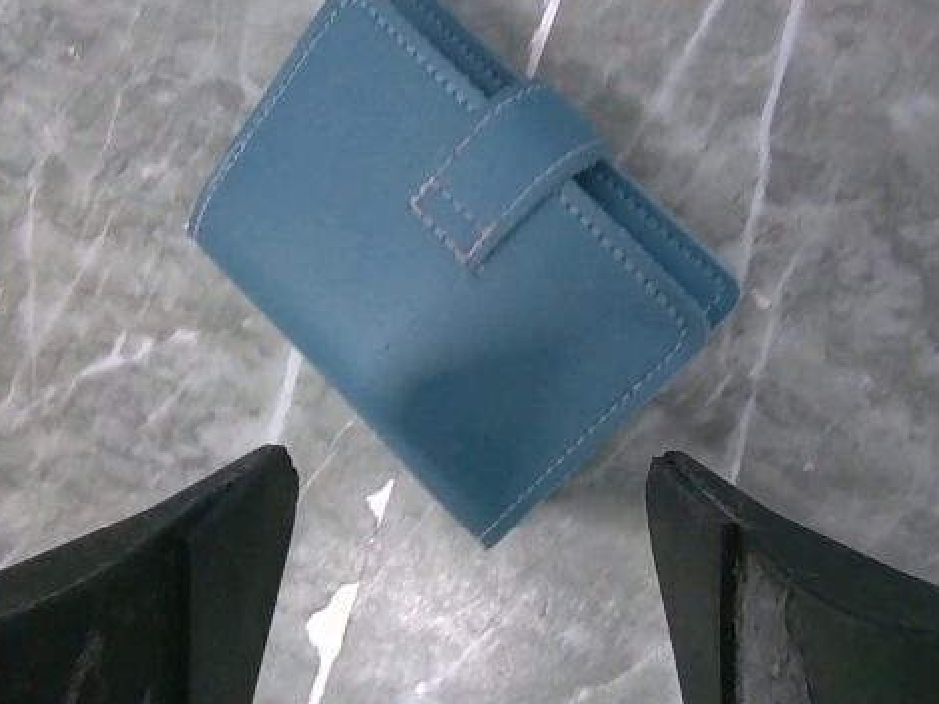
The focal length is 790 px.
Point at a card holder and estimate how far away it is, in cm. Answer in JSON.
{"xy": [415, 206], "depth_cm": 15.6}
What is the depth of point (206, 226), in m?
0.179
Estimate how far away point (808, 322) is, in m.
0.158
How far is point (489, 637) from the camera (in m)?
0.186
